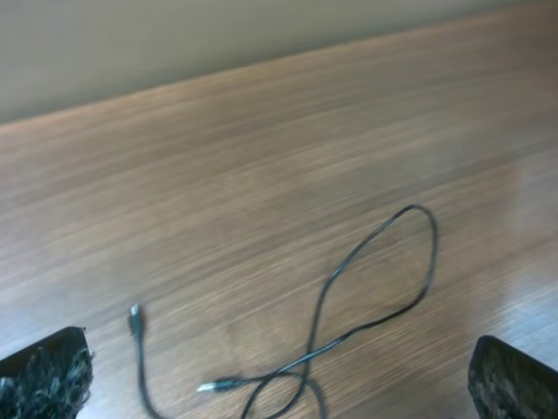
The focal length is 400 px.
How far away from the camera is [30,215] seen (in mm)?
377

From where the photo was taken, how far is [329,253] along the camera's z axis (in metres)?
0.39

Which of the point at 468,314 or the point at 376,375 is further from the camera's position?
the point at 468,314

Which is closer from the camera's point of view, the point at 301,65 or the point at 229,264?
the point at 229,264

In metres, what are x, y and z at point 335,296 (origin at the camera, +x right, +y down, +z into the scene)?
(0.053, 0.081, 0.370)

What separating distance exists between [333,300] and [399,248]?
0.293 ft

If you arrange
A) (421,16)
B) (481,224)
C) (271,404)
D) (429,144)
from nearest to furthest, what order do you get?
(271,404)
(481,224)
(429,144)
(421,16)

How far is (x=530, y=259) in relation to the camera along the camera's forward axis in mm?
408

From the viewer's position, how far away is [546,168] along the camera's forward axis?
18.34 inches

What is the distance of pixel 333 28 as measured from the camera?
0.52m

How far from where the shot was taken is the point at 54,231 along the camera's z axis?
0.37 metres

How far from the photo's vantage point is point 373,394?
0.34 meters

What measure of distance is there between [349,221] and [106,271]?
23.5 cm

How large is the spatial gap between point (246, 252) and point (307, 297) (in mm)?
71

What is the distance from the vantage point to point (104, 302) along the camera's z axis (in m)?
0.35

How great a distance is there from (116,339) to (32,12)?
0.960 ft

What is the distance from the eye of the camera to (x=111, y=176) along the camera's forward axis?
40.3 cm

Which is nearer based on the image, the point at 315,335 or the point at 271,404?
the point at 271,404

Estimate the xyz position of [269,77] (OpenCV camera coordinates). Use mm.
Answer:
(-12, -160, 484)

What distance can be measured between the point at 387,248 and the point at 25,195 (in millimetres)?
357

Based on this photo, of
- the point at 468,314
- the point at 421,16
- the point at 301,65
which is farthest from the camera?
the point at 421,16

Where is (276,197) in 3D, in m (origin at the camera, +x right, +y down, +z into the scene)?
(-0.002, -0.012, 0.411)

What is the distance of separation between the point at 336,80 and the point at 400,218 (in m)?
0.20
